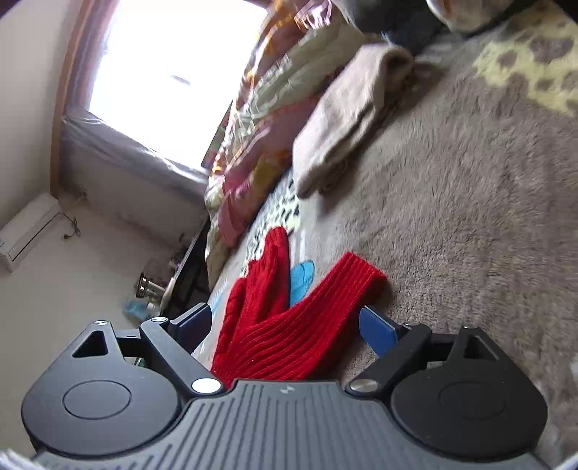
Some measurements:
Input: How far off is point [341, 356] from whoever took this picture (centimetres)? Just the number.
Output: 17.2
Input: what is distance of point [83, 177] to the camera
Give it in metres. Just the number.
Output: 2.053
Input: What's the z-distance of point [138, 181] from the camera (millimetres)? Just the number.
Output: 2067
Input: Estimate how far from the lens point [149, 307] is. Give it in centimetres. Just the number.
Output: 172.1
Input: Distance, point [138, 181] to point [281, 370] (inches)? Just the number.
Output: 93.5
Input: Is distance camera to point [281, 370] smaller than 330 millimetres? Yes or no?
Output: yes
